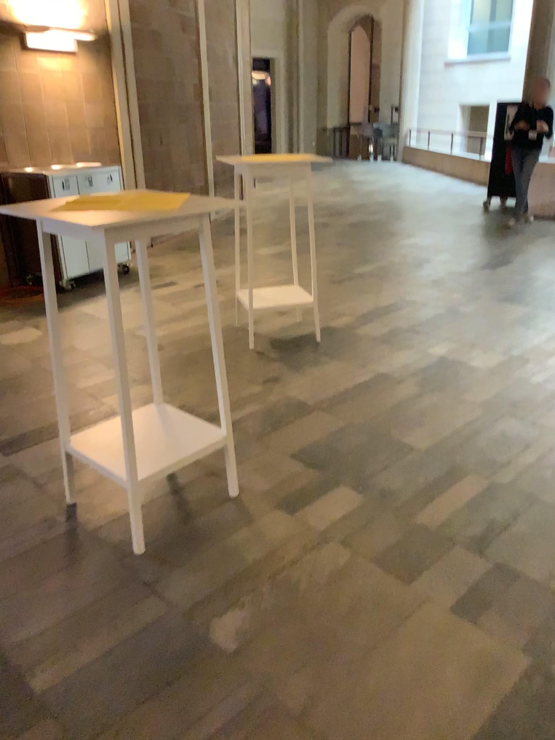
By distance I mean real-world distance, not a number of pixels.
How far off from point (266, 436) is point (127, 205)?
1.37 metres

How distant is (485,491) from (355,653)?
3.35ft

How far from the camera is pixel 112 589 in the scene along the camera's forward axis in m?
2.06

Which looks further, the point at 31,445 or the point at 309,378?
the point at 309,378

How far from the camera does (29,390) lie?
3568 millimetres

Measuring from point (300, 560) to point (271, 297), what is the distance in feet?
7.09

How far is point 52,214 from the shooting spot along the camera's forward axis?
2.04 metres

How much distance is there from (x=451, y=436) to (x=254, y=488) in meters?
1.01

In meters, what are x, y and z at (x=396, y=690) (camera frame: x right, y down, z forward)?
(0.32, 0.88, 1.68)

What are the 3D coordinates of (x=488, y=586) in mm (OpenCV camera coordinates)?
(696, 726, 2039)

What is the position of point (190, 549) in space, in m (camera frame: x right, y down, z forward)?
(-0.32, 0.66, 2.24)

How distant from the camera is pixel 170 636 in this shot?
187 cm

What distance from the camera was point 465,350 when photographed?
4.02 m

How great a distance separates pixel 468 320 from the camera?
4562 mm

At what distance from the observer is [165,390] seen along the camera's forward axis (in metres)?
3.63

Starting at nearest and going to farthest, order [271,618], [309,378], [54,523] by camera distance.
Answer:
1. [271,618]
2. [54,523]
3. [309,378]

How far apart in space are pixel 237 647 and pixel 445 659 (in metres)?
0.61

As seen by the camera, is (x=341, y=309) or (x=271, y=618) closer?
(x=271, y=618)

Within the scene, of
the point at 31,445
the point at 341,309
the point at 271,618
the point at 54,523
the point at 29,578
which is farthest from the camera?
the point at 341,309

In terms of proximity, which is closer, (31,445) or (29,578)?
(29,578)

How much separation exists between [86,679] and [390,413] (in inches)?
76.6

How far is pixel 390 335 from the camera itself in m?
4.29

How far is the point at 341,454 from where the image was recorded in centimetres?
282
